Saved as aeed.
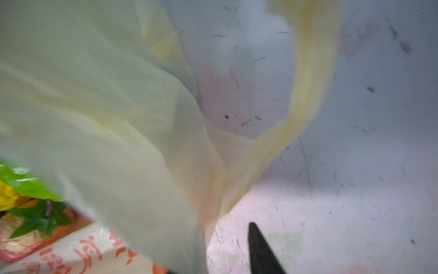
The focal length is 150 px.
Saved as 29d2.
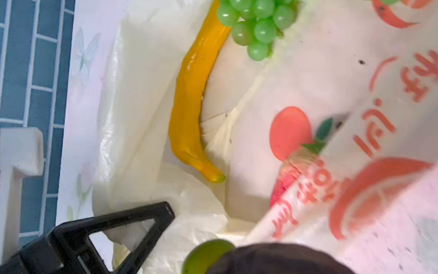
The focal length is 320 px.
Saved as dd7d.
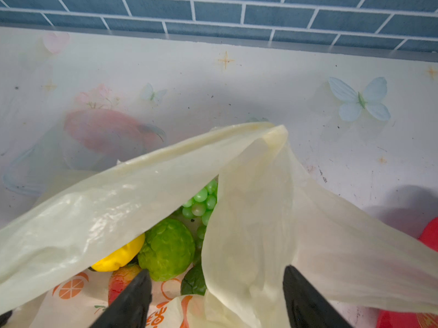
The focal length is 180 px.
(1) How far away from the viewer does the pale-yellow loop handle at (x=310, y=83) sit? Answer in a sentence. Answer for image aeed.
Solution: The depth of the pale-yellow loop handle at (x=310, y=83) is 12.0 cm.
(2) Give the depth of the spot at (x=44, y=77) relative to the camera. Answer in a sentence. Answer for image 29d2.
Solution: Seen from the camera, the spot at (x=44, y=77) lies at a depth of 67.5 cm.
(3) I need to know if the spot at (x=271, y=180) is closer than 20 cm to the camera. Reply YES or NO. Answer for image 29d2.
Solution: NO
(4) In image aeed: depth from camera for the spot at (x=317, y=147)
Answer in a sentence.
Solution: The spot at (x=317, y=147) sits 12.0 cm from the camera.
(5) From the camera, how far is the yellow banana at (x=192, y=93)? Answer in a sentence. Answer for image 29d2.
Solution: Along the camera's viewing axis, the yellow banana at (x=192, y=93) is 32.6 cm out.
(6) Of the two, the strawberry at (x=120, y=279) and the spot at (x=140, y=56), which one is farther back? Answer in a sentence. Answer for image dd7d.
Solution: Checking the strawberry at (x=120, y=279) against the spot at (x=140, y=56), the farther from the camera turns out to be the spot at (x=140, y=56).
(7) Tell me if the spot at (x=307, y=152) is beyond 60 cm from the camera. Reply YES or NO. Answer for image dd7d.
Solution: NO
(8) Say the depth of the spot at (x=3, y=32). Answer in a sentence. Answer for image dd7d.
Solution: The distance between the camera and the spot at (x=3, y=32) comes out to 37.5 cm.
